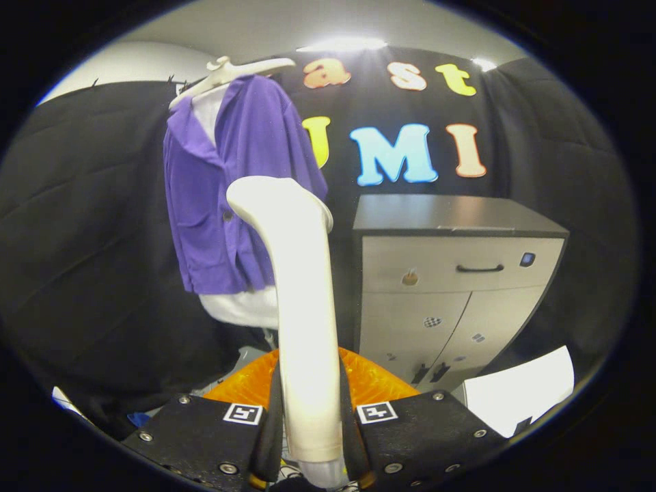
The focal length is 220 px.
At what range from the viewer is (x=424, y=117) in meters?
0.788

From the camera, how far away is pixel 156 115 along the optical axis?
0.783 metres

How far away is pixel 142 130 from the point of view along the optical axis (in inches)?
28.37

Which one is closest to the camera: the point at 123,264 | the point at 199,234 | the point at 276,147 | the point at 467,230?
the point at 467,230

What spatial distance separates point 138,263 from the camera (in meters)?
0.764

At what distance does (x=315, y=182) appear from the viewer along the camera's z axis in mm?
473

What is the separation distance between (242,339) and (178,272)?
2.147ft

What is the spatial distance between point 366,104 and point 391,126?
6.67 inches

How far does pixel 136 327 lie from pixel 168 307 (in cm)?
23.0

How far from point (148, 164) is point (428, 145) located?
1358mm

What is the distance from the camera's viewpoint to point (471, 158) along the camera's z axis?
0.801 m

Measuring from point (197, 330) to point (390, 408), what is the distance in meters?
1.329

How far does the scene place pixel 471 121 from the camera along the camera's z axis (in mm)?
725

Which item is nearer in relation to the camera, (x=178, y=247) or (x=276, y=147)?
(x=276, y=147)

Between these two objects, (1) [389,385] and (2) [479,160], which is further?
(2) [479,160]

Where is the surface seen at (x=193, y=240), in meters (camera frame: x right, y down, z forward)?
(-0.327, -0.019, 0.475)

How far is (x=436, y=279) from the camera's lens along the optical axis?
0.412 m

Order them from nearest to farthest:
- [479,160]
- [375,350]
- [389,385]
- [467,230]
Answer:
[389,385], [467,230], [375,350], [479,160]

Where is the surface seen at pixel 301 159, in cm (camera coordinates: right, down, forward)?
(-5.3, -20.7, 43.2)

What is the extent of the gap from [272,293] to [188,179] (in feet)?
1.205

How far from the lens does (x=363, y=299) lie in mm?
475

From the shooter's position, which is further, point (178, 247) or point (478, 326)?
point (178, 247)

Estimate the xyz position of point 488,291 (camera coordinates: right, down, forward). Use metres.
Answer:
(0.359, 0.109, 0.394)
